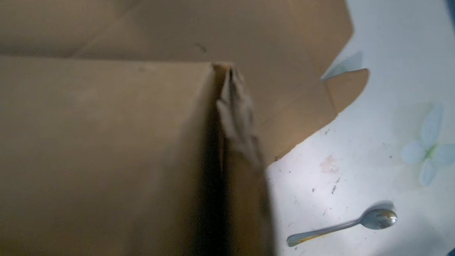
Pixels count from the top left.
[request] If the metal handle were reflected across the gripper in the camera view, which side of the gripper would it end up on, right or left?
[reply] left
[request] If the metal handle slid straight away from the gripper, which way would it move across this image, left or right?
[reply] right
